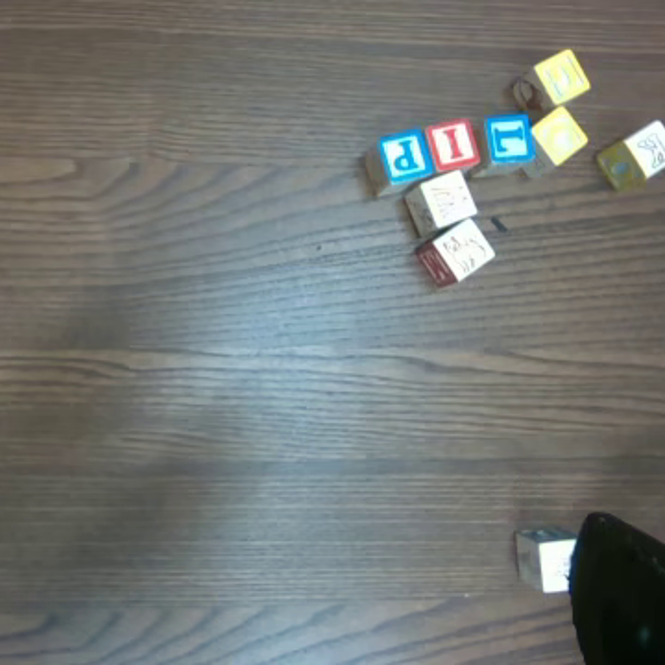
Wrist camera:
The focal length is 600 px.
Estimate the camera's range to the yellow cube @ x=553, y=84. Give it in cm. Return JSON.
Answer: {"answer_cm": 38.9}
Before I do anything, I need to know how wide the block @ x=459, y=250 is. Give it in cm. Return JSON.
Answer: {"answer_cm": 3.9}
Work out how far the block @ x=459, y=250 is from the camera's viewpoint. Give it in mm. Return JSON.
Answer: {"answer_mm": 375}
